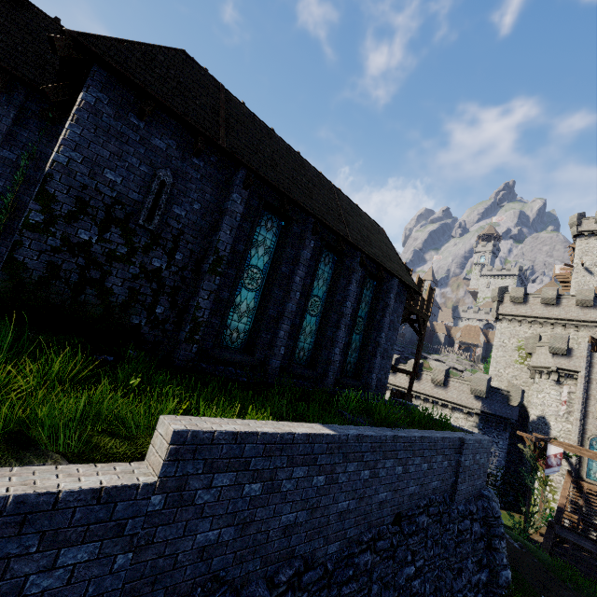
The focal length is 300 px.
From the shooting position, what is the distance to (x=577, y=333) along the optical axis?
3203cm

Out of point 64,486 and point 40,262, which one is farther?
point 40,262

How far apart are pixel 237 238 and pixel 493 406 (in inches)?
1259

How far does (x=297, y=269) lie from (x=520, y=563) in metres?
17.7

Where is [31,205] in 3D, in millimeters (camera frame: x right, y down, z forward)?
(-5403, -1877, 6035)

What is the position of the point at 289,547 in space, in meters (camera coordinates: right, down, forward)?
(-0.15, 4.16, 5.00)

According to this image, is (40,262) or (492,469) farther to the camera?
(492,469)

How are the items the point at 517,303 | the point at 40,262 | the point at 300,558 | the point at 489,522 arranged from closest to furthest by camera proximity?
the point at 300,558
the point at 40,262
the point at 489,522
the point at 517,303

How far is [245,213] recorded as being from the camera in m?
9.07

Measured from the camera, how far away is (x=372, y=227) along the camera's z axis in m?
15.6

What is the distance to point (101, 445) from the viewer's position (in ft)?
12.9

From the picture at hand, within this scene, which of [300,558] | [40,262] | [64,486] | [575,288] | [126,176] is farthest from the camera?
[575,288]

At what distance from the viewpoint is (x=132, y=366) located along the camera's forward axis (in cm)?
631

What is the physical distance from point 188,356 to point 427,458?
7192 mm

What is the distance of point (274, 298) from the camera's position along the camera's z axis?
32.7 ft

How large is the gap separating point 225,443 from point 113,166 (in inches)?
262

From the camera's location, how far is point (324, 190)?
12.7m

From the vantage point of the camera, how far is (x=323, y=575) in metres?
5.57

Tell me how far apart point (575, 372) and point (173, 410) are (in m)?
37.2

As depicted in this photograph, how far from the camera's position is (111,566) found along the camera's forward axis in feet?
10.6

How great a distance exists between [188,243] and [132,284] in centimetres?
177

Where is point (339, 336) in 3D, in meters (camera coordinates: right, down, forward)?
(1.62, 1.51, 11.95)

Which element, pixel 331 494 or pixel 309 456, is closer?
pixel 309 456
